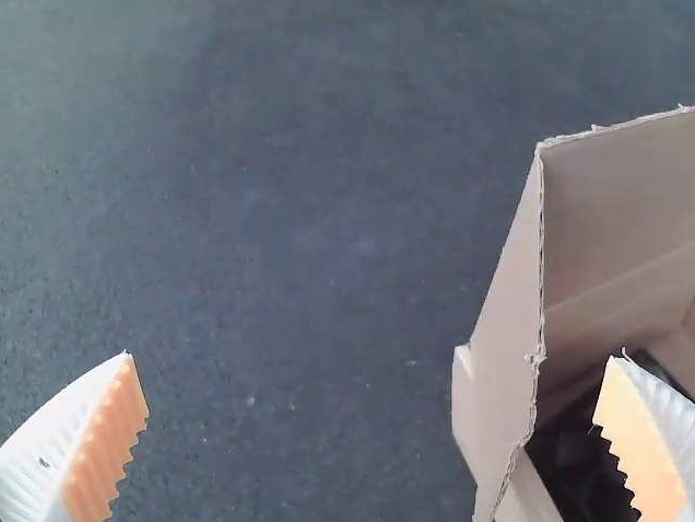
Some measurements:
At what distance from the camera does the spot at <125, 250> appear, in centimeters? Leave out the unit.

38.3

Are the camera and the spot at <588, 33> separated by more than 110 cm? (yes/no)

no

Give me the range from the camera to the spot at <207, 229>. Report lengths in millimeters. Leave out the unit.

387

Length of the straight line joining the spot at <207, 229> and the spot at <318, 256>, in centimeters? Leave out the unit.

7.8

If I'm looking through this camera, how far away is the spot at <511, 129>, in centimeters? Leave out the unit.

42.0

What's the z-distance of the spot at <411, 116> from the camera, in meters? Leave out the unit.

0.428

